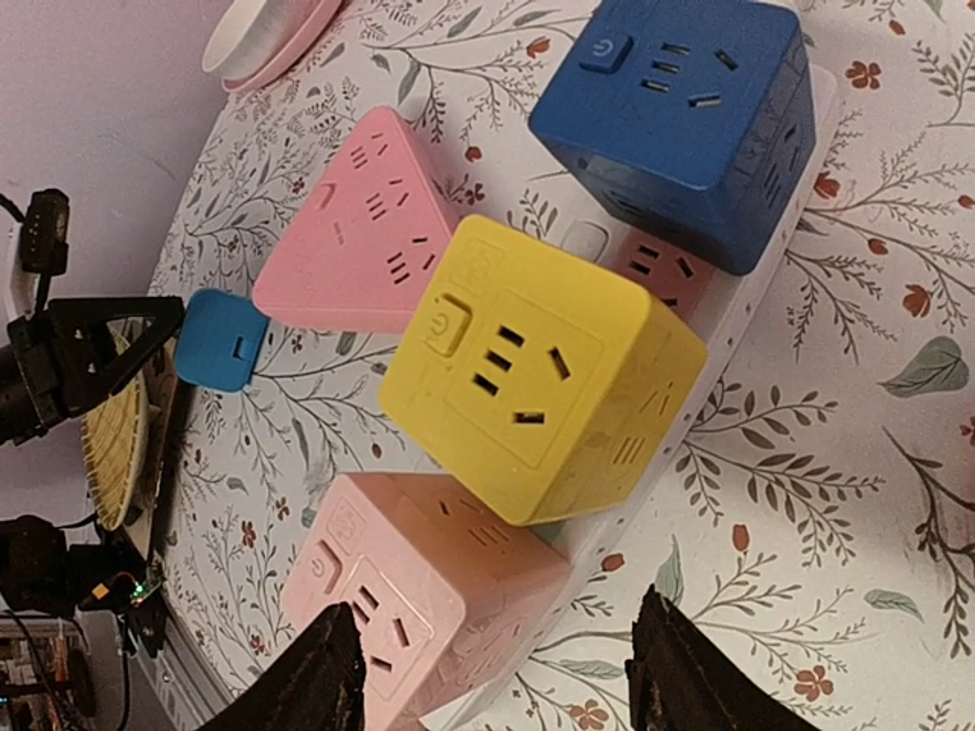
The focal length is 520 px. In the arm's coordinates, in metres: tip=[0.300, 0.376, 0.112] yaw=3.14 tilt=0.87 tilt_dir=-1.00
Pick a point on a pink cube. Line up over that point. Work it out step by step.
Pink cube: at (427, 594)
Where the gripper would land: (646, 561)
Error right in the image ≈ -0.029 m
Error up in the image ≈ 0.002 m
Image right, in the arm's axes = (cos(yaw), sin(yaw)) = (cos(3.14), sin(3.14)) = (-1.000, 0.002)
Image up, in the arm's axes = (-sin(yaw), cos(yaw)) = (-0.002, -1.000)
Move = error right * image right + error up * image up = -0.029 * (-1.000, 0.002) + 0.002 * (-0.002, -1.000) = (0.029, -0.002) m
Target = tip + move = (0.300, 0.376) + (0.029, -0.002) = (0.329, 0.374) m
Length of the move = sqrt(0.029^2 + (-0.002)^2) = 0.029 m
Lined up already (within 0.02 m)? 0.029 >= 0.02, so no
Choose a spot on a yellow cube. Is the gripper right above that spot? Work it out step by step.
Yellow cube: at (533, 366)
Where the gripper would land: (646, 561)
Error right in the image ≈ 0.005 m (measured parallel to the ground, though from here the point appears left of the landing spot)
Error up in the image ≈ 0.054 m
Image right, in the arm's axes = (cos(yaw), sin(yaw)) = (cos(3.14), sin(3.14)) = (-1.000, 0.002)
Image up, in the arm's axes = (-sin(yaw), cos(yaw)) = (-0.002, -1.000)
Move = error right * image right + error up * image up = 0.005 * (-1.000, 0.002) + 0.054 * (-0.002, -1.000) = (-0.005, -0.054) m
Target = tip + move = (0.300, 0.376) + (-0.005, -0.054) = (0.295, 0.322) m
Length of the move = sqrt((-0.005)^2 + (-0.054)^2) = 0.054 m
Lined up (within 0.02 m)? 0.054 >= 0.02, so no
